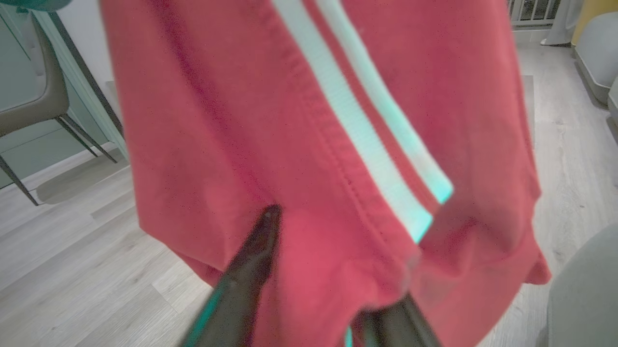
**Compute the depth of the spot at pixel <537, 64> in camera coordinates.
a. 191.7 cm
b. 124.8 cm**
a.

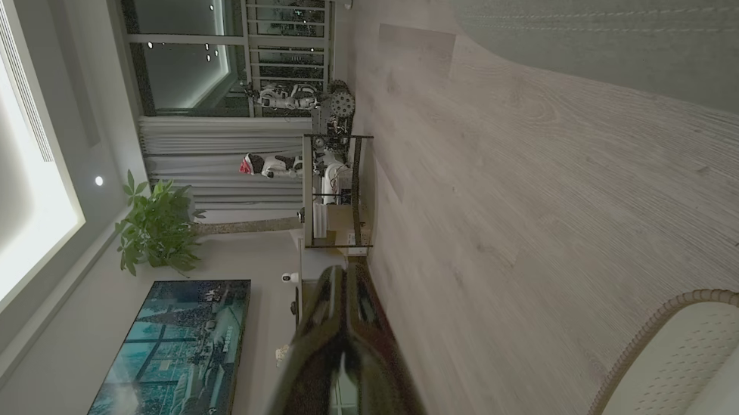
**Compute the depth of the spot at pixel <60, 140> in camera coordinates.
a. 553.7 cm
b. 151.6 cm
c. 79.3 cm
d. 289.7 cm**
d.

